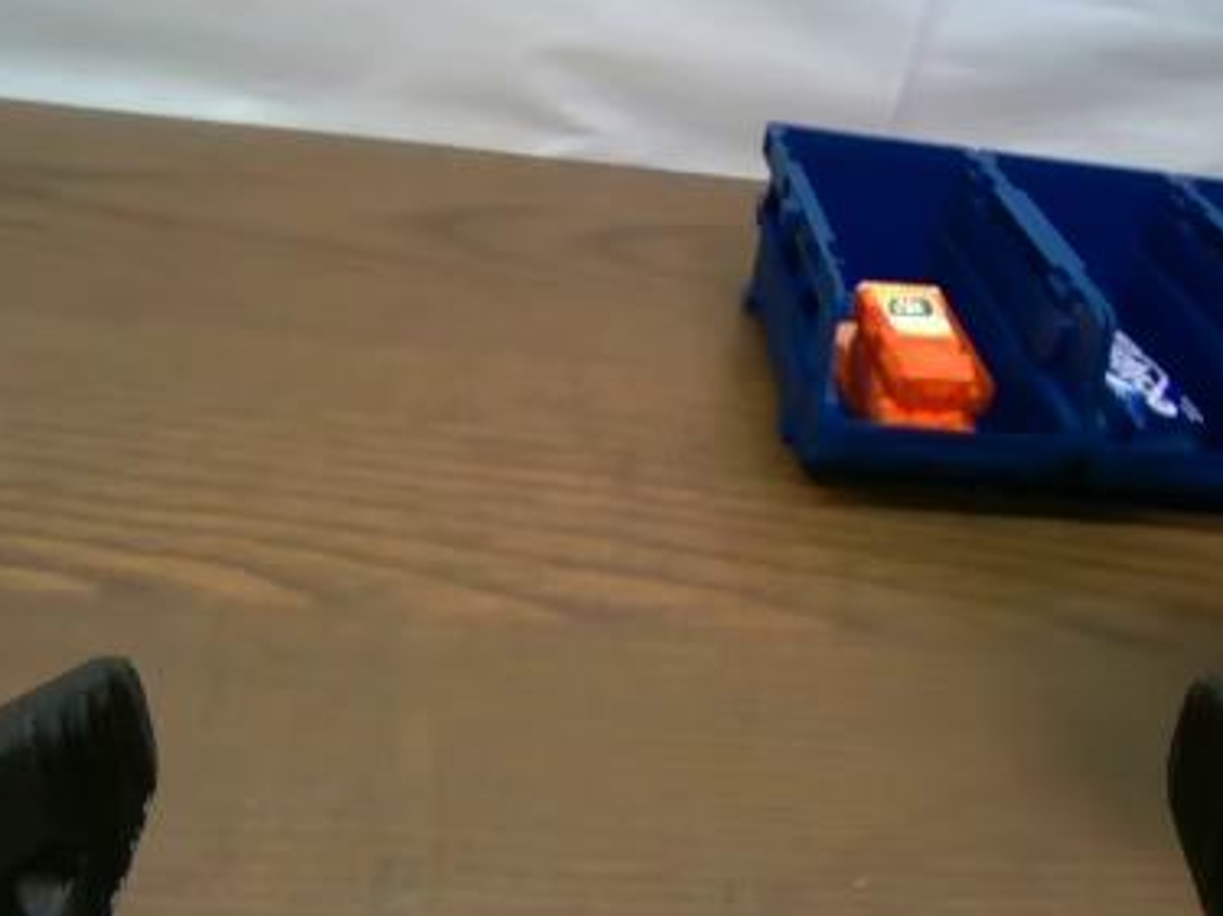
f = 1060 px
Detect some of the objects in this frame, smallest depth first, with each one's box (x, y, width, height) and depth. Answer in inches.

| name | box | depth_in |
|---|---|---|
| orange toy car | [835, 280, 160, 150] | 15.1 |
| blue and white packet | [1102, 329, 101, 118] | 16.4 |

